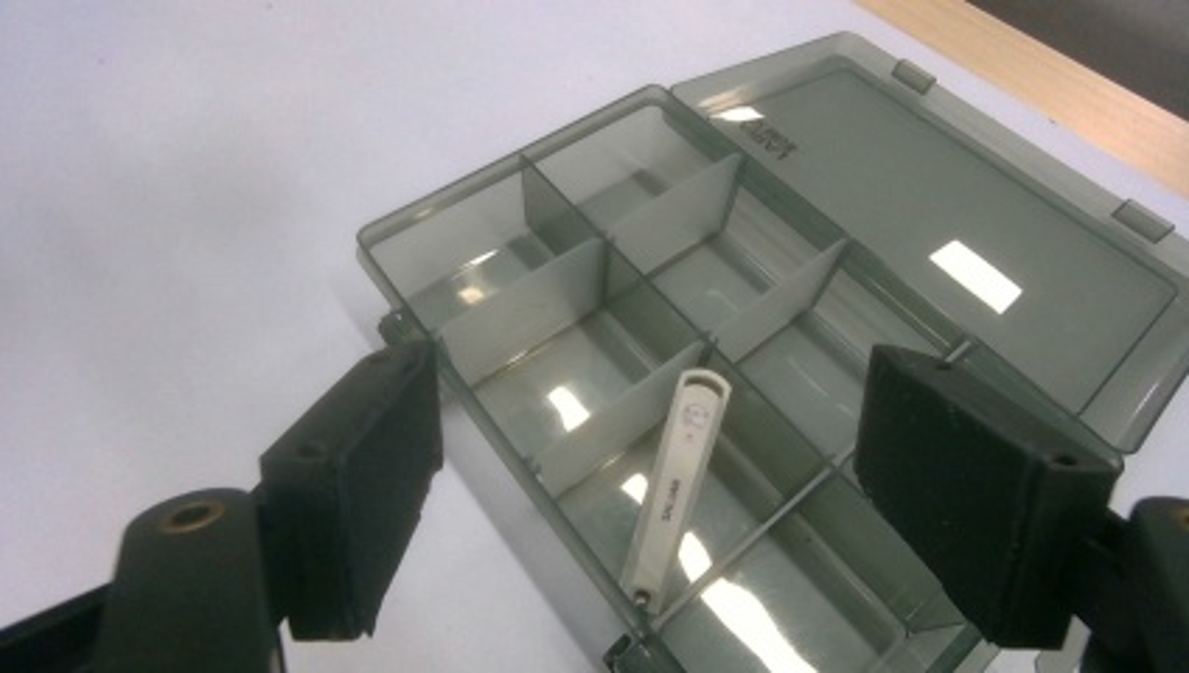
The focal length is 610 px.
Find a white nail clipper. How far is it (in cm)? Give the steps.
Pixel: (705, 388)
Edge pixels: (650, 482), (693, 495)
Span in pixels = √((693 - 650)² + (495 - 482)²) = 45 px
Actual span ≈ 1.2 cm
Distance from the camera = focal length · actual span / span in pixels = 610 · 1.2 / 45 = 16.3 cm
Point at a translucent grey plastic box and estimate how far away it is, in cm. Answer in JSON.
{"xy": [789, 214], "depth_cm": 21.5}
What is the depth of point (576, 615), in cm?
17.5
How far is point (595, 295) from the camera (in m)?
0.218
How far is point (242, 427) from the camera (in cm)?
20.1
